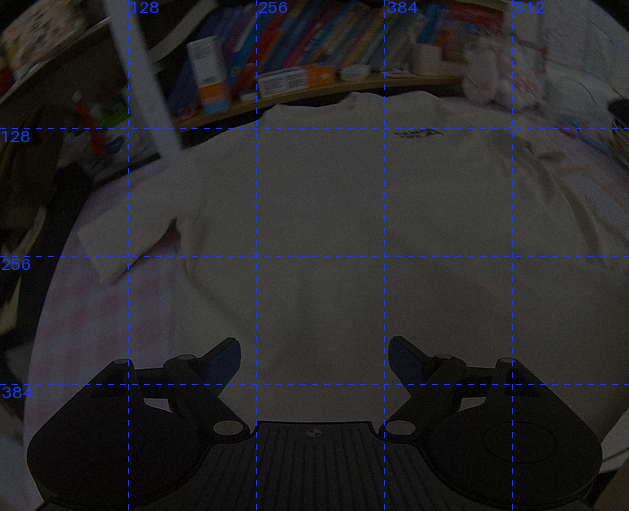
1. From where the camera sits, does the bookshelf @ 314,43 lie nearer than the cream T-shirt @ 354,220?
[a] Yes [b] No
[b] No
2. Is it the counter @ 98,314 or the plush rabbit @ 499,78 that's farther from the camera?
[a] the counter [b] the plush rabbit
[b] the plush rabbit
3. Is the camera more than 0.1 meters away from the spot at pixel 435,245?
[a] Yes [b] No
[a] Yes
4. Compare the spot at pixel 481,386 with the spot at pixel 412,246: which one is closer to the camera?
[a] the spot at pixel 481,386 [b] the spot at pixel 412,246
[a] the spot at pixel 481,386
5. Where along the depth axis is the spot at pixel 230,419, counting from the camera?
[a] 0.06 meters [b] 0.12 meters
[a] 0.06 meters
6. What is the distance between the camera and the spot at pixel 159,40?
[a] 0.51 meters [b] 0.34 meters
[b] 0.34 meters
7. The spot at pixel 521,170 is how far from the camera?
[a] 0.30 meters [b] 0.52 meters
[a] 0.30 meters
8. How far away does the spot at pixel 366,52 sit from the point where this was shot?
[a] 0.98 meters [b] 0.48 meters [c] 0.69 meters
[b] 0.48 meters
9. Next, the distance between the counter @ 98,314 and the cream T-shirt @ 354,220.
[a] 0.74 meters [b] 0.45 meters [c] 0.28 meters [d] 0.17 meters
[c] 0.28 meters
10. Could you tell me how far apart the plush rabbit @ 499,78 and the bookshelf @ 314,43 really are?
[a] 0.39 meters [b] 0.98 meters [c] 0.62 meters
[a] 0.39 meters
